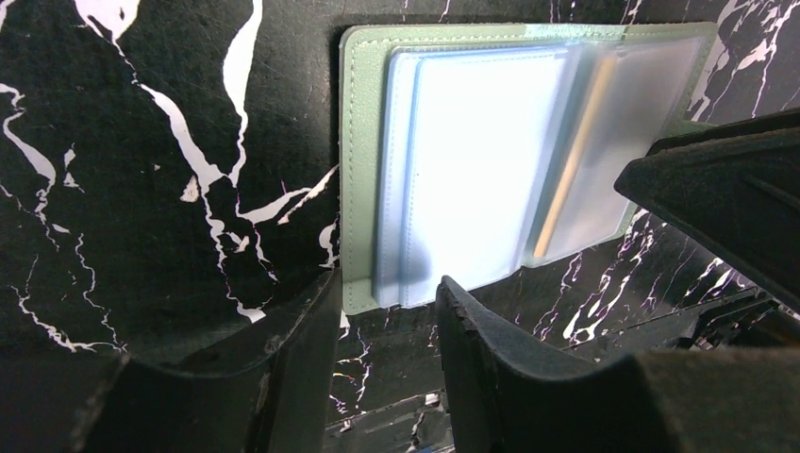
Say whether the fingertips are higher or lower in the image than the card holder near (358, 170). lower
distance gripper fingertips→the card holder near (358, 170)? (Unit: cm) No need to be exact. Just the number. 4
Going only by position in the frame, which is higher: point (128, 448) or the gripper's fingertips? the gripper's fingertips
